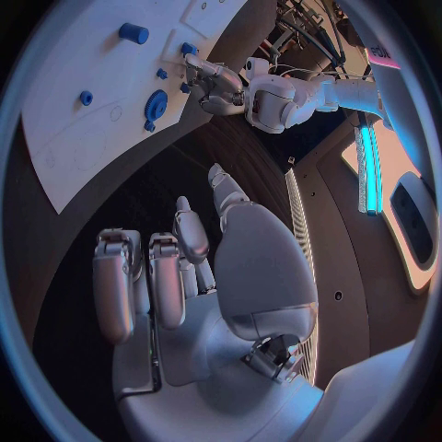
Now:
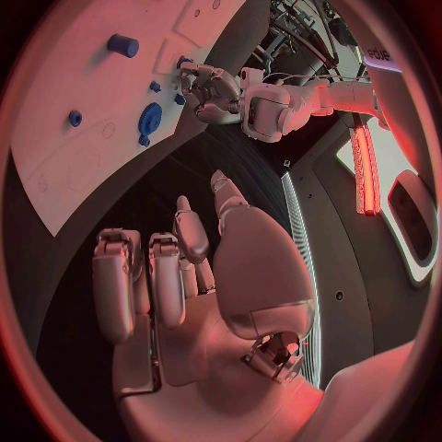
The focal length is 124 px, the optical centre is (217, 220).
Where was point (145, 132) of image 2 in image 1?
[150, 117]
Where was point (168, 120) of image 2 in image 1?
[174, 107]
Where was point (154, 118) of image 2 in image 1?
[160, 104]
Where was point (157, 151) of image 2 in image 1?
[163, 138]
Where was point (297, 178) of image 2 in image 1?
[301, 175]
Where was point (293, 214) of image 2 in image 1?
[295, 212]
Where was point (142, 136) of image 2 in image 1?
[147, 122]
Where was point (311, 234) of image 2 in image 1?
[313, 232]
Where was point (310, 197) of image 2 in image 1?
[313, 195]
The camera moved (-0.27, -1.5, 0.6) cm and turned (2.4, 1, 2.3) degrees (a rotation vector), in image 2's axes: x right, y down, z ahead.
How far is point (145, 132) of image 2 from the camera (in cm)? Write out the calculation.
Match in image 1: (150, 117)
Lens distortion: too large to triangulate
Depth ≈ 21.3 cm
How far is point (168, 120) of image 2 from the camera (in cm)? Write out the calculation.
Match in image 1: (174, 107)
Lens distortion: too large to triangulate
Depth ≈ 29.7 cm
